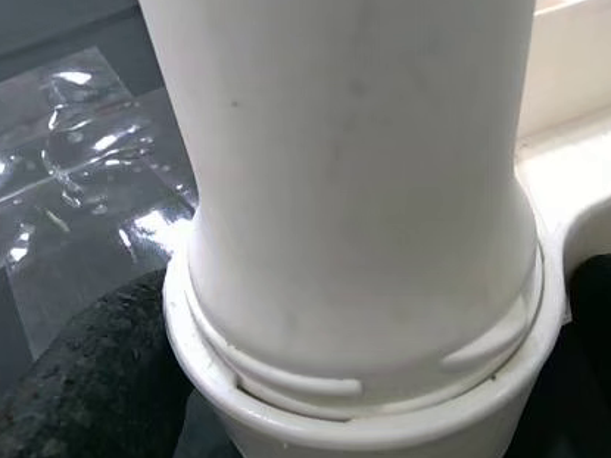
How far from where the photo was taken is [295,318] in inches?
2.60

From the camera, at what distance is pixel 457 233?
2.42 inches

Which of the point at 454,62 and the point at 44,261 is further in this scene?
the point at 44,261

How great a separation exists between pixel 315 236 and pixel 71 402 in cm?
3.1

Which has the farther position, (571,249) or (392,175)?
(571,249)

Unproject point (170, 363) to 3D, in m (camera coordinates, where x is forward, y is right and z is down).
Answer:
(0.079, -0.017, 0.017)

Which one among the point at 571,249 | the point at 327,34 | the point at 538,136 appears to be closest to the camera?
the point at 327,34

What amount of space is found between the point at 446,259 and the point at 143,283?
0.04 metres

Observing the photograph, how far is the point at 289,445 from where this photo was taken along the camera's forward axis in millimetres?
70

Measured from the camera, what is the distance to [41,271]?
157 mm

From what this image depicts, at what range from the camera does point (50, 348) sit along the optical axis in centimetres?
7.2

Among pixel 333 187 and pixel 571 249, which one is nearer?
pixel 333 187

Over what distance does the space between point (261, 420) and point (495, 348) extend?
28 mm

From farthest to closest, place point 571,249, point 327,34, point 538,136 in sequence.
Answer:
1. point 538,136
2. point 571,249
3. point 327,34

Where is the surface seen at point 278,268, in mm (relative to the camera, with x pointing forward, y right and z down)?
(64, -3, 4)

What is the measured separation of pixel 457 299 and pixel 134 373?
0.04m

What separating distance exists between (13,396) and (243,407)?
0.02 metres

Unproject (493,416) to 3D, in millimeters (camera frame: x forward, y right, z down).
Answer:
(68, 22, 21)

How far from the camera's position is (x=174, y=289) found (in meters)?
0.08

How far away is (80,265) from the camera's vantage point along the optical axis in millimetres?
156

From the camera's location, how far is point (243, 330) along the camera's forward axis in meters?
0.07

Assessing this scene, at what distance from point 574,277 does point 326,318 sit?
0.153 feet

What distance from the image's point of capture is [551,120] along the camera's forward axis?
15.9 centimetres
